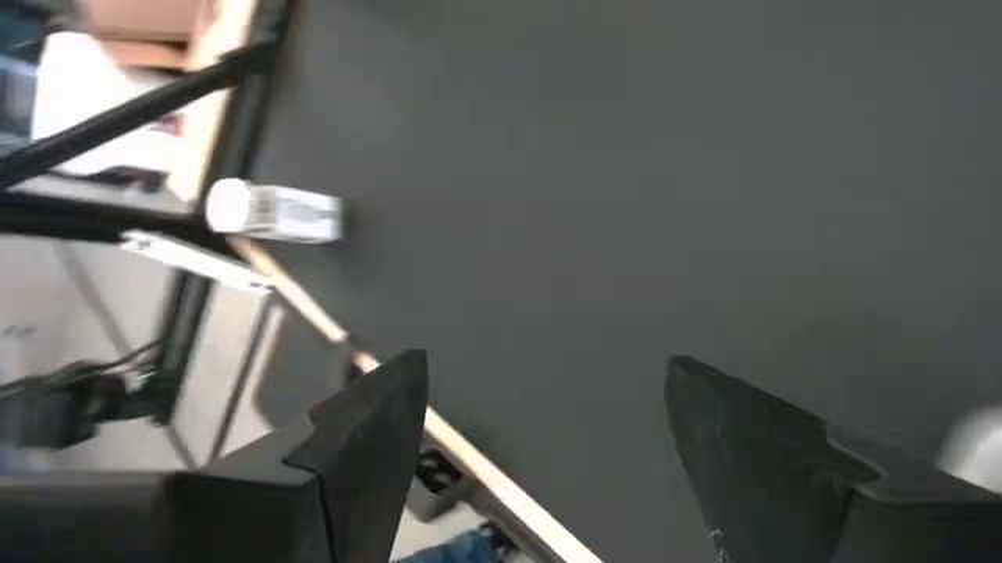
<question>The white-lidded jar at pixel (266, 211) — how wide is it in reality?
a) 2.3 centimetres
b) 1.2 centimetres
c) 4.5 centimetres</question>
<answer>c) 4.5 centimetres</answer>
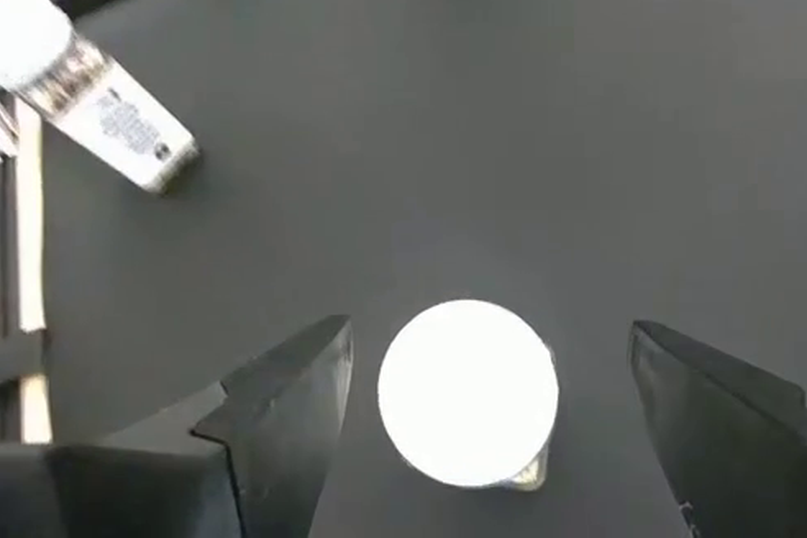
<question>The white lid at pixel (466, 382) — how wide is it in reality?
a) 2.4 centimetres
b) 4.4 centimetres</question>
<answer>b) 4.4 centimetres</answer>
